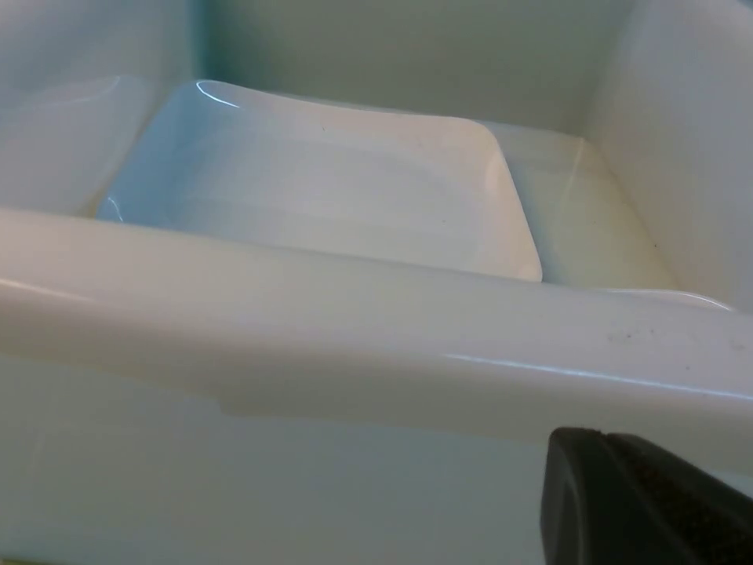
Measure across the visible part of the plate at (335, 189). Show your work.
Real span ≈ 24.9 cm
Edges: (135, 147), (520, 206)
Apparent span = √((520 - 135)² + (206 - 147)²) = 389 px
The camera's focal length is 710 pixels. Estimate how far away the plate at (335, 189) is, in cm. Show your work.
Distance from the camera = focal length · real span / apparent span = 710 · 24.9 / 389 = 45.4 cm
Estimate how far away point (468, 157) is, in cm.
52.4
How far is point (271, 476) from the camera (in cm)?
17.7
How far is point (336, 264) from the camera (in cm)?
14.1
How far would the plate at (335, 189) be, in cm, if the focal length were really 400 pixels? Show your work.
Distance from the camera = focal length · real span / apparent span = 400 · 24.9 / 389 = 25.6 cm
